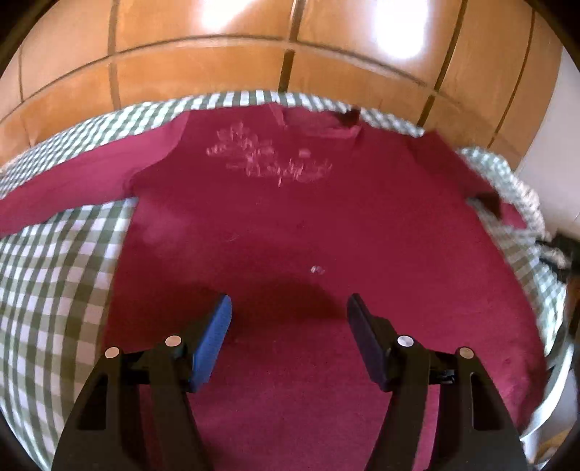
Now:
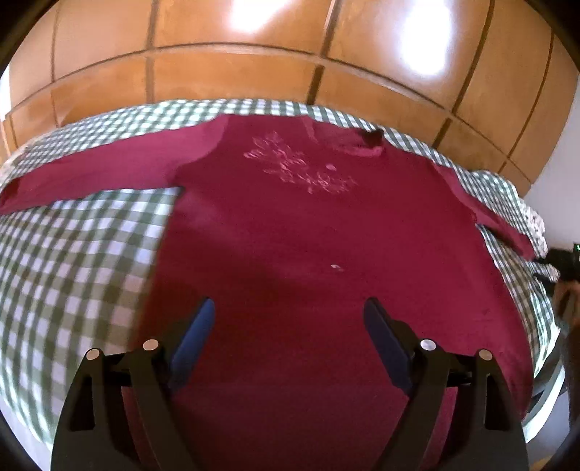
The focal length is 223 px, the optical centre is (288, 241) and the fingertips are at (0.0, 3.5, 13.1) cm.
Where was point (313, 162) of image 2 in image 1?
[283, 150]
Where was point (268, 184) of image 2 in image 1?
[233, 181]
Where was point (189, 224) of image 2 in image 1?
[145, 238]
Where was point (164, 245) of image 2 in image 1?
[121, 264]
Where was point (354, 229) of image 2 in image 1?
[333, 221]
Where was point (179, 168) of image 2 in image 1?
[137, 175]
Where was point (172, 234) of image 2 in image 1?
[129, 251]
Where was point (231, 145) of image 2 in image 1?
[192, 142]
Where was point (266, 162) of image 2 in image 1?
[230, 157]
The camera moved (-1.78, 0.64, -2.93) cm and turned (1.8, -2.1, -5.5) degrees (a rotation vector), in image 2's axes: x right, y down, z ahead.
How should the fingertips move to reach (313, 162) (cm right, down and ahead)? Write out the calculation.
Match in image 1: (283, 150)
Lens distortion: small
Without the rotation = (283, 150) rotated by (-1.8, 2.1, 5.5) degrees = (299, 158)
Disparity in x = 299 − 313 = -14 px
Pixels from centre = 299 − 288 = 11 px
Depth = (focal length × move right − pixels from centre × move ahead) / disparity = (223 × (-1.78) − 11 × (-2.93)) / (-14) = (-396.94 − (-32.23)) / (-14) = -364.71 / (-14) = 26.1 cm
Right of the camera ≈ 3.1 cm
Down from the camera ≈ -9.8 cm
From the fingertips = (right, down, depth) − fingertips = (3.1, -9.8, 26.1) − (0.0, 3.5, 13.1) = (3.1, -13.3, 13.0) cm
Between the fingers? no
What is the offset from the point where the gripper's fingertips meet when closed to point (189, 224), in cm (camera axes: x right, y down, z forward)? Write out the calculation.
Match in image 1: (145, 238)
Lens distortion: too large to triangulate
Estimated depth ≈ 17.5 cm
Right of the camera ≈ -8.3 cm
Down from the camera ≈ -1.4 cm
From the fingertips = (right, down, depth) − fingertips = (-8.3, -1.4, 17.5) − (0.0, 3.5, 13.1) = (-8.3, -4.9, 4.4) cm
Between the fingers? no
